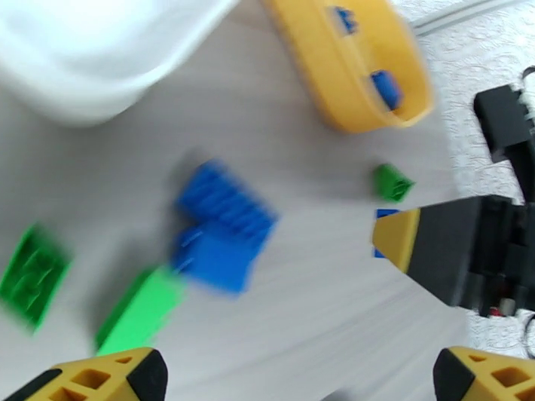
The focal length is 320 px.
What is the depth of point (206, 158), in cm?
21.2
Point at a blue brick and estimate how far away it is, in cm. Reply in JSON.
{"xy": [214, 196], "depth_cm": 18.8}
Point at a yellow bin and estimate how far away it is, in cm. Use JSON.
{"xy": [337, 59], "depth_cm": 23.7}
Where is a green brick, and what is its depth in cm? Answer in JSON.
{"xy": [392, 185], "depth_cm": 32.1}
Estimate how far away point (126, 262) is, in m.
0.168
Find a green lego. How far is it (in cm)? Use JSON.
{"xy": [136, 319], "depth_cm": 13.8}
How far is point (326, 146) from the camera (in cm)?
30.0
